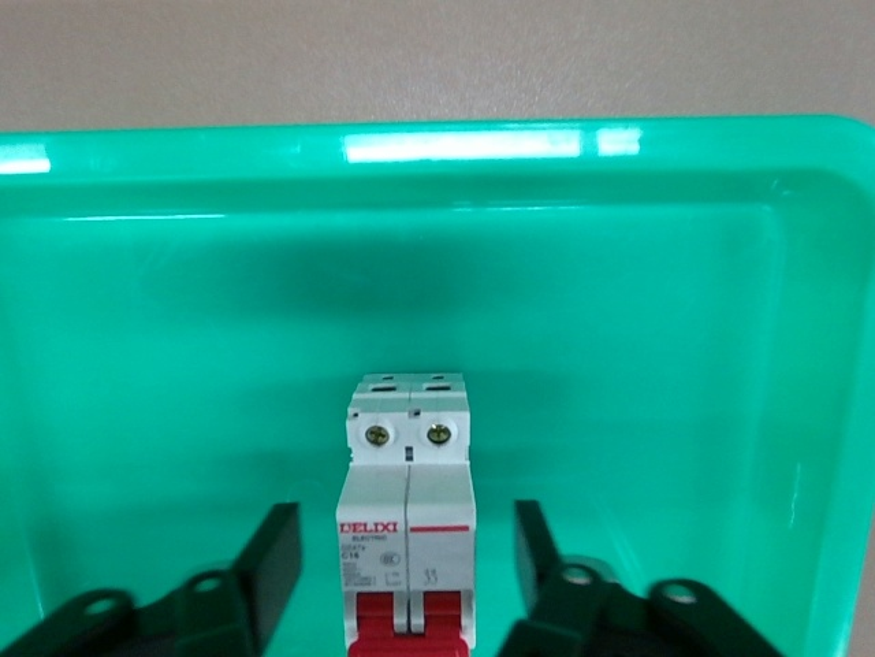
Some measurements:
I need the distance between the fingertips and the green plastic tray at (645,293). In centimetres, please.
11.2 centimeters
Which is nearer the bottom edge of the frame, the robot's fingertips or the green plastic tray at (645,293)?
the robot's fingertips
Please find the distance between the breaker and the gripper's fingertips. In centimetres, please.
3.1 centimeters
